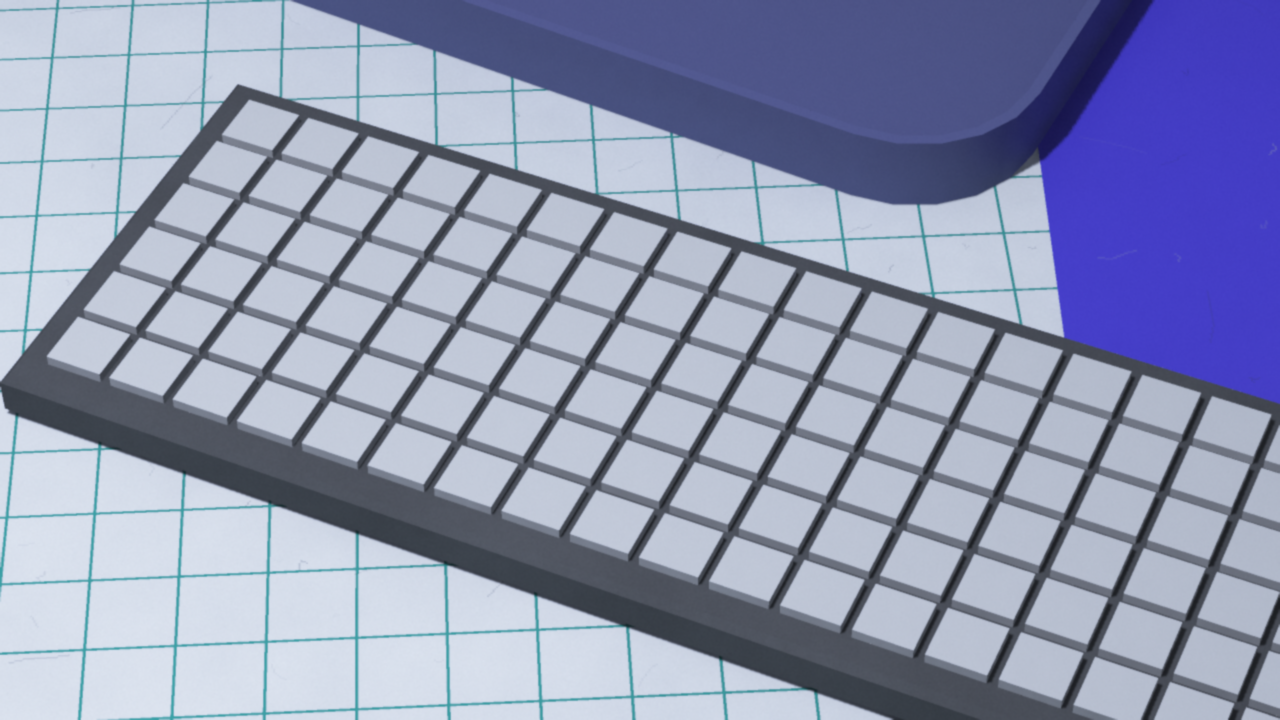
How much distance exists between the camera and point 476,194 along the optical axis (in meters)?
0.924

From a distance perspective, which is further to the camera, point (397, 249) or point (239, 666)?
point (397, 249)

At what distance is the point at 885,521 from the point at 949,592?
27mm

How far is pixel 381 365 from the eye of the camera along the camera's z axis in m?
0.878

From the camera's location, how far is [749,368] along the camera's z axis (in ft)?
2.892

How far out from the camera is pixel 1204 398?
0.874 m

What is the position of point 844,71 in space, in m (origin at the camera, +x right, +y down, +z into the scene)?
(0.060, -0.085, 0.980)

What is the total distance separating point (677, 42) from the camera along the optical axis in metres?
0.989

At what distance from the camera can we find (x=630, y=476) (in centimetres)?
85.1

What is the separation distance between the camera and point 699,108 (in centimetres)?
95.4

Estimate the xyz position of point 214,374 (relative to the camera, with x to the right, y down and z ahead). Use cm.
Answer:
(-11.2, 0.4, 87.6)

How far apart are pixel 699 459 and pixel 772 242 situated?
0.326 ft

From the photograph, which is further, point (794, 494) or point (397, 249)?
point (397, 249)

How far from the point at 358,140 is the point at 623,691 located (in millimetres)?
200

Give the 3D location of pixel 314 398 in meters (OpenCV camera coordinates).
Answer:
(-0.085, 0.010, 0.870)

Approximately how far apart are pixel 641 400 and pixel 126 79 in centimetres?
21.0

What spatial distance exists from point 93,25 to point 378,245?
146mm

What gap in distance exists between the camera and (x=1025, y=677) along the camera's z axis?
2.644ft

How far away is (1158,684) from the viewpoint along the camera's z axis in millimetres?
808

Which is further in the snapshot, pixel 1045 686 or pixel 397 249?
pixel 397 249
